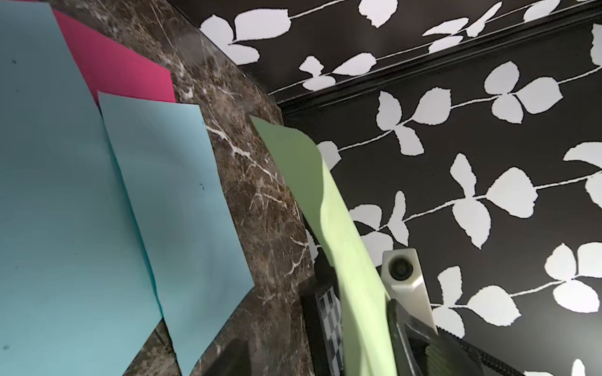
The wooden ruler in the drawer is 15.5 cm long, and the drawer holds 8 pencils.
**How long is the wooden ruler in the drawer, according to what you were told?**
15.5 cm

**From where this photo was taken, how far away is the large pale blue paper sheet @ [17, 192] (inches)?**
7.1

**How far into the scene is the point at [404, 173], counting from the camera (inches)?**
29.0

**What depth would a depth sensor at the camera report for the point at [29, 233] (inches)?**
7.2

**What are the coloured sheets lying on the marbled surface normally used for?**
They are normally used for writing, drawing or crafts.

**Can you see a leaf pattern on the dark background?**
Yes

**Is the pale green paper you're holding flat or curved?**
Curved

